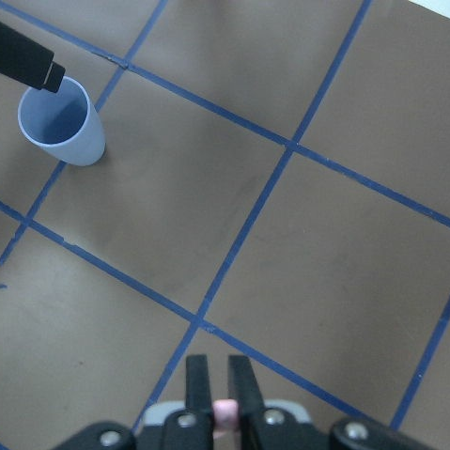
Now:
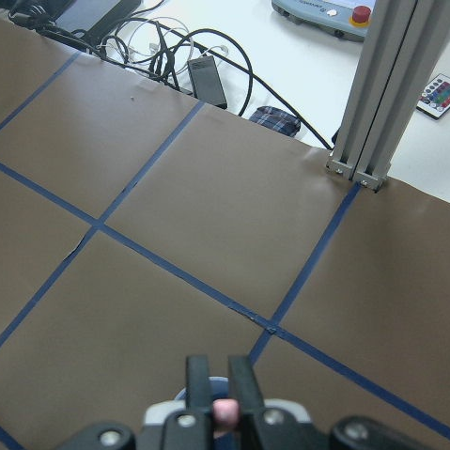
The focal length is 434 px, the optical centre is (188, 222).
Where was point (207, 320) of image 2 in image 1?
[74, 63]
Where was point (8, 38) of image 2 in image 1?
out of view
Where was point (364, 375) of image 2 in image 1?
[192, 90]
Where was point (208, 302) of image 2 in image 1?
[75, 50]
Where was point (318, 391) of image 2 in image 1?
[157, 105]
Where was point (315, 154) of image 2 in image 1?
out of view
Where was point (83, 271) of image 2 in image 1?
out of view
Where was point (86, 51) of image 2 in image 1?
out of view
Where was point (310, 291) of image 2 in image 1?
[156, 32]
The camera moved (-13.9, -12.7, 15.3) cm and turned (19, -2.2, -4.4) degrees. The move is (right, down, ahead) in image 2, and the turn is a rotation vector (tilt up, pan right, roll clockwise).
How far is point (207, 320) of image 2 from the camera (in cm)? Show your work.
In image 1: (74, 63)
Lens distortion: small
Corrected for the turn = (74, 63) rotated by (-19, 2.2, 4.4) degrees = (105, 207)
Shift in y = 207 - 320 = -113 px
Pixels from centre = 207 - 222 = -15 px
Depth = (focal length * move down - pixels from centre * move ahead) / shift = (434 * (-12.7) - (-15) * 15.3) / (-113) = (-5511.8 - (-229.5)) / (-113) = -5282.3 / (-113) = 46.7 cm
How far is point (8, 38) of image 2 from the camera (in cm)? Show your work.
In image 1: out of view, so can't triangulate
Depth ~ 75.4 cm
